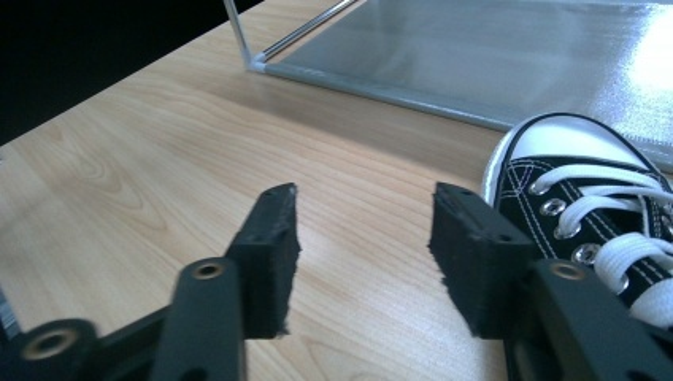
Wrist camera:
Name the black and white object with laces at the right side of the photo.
A sneaker
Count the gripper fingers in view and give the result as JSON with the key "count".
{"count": 2}
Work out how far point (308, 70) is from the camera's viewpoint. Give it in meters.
Around 0.373 m.
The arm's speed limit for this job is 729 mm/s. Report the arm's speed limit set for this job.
729 mm/s
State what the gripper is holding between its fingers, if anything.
The gripper isn't holding anything between its fingers.
